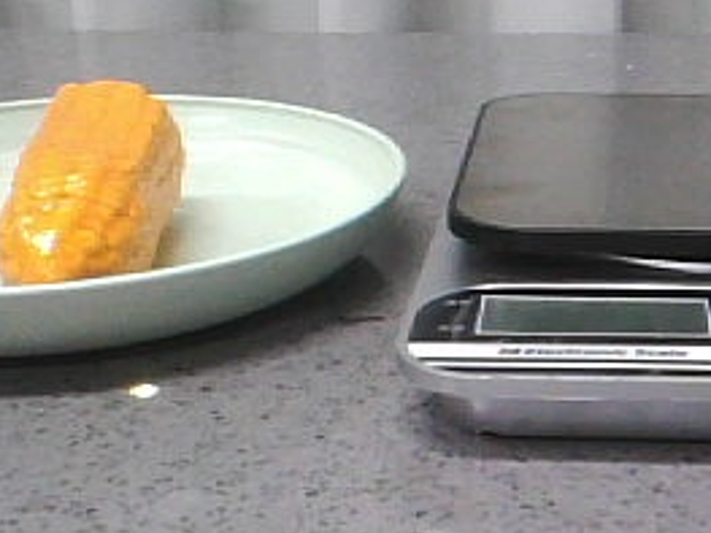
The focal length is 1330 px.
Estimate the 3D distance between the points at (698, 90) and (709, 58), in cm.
2.3
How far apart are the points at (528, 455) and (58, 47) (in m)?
0.671
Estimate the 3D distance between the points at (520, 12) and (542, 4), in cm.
1.5
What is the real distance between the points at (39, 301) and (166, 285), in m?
0.028
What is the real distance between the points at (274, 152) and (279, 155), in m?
0.003
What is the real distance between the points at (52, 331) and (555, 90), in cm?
50.7
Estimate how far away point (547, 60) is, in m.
0.774
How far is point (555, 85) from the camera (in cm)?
77.6
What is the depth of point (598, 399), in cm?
27.8
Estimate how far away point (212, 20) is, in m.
0.816
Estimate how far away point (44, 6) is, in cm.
84.0
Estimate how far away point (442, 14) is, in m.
0.832
